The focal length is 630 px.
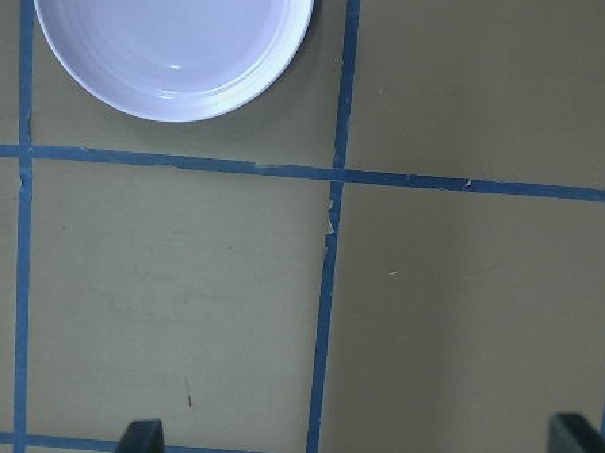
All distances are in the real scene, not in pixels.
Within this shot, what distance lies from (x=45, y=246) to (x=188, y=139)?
14.3 cm

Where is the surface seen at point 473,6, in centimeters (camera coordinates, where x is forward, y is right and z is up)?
(46.5, 12.8, 16.5)

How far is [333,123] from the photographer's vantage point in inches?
18.94

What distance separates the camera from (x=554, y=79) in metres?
0.475

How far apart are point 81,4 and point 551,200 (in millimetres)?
386

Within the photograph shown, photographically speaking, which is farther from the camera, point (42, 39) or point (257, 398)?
point (257, 398)

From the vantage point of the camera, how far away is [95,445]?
1.734 feet

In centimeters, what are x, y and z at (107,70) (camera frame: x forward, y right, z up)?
(46.1, -14.4, 11.5)

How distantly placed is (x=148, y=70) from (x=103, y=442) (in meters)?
0.307

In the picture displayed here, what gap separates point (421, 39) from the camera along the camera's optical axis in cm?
47.0

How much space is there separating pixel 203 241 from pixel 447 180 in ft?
0.647

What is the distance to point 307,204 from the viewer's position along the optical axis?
1.615 feet

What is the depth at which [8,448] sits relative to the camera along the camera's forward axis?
0.529 meters

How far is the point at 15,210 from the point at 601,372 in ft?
1.605

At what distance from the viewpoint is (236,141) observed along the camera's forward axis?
0.484m

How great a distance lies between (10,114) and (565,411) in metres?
0.504

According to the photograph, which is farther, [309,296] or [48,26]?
[309,296]

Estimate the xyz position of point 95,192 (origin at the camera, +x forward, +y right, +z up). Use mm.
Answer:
(491, -162, 27)

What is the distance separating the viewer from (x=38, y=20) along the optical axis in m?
0.469

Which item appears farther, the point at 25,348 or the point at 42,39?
the point at 25,348

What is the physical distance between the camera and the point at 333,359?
515mm
